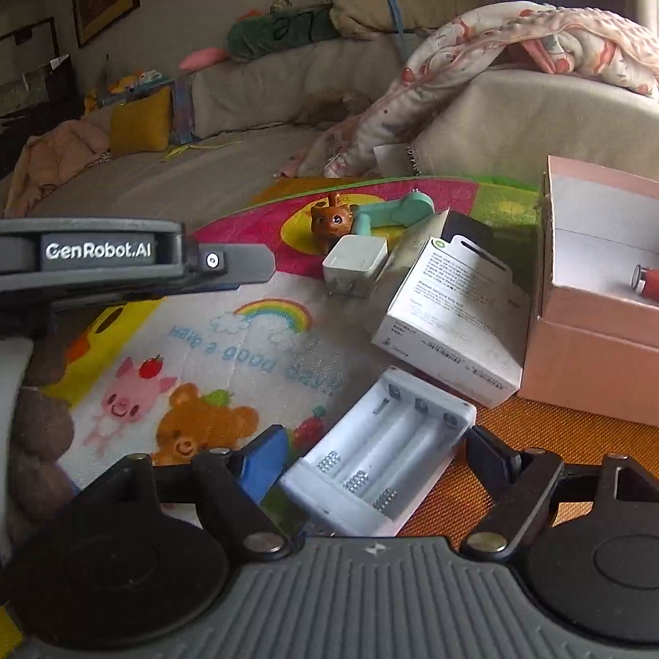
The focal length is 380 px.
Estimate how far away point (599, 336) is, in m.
0.136
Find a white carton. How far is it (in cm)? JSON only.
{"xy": [456, 319], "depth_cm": 17.6}
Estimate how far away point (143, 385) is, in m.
0.197
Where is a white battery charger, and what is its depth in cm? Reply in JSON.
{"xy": [366, 477], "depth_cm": 12.9}
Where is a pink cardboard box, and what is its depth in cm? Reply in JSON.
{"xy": [611, 353], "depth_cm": 13.8}
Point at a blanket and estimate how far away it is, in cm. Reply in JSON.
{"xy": [560, 44], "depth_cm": 28.8}
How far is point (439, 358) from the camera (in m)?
0.171
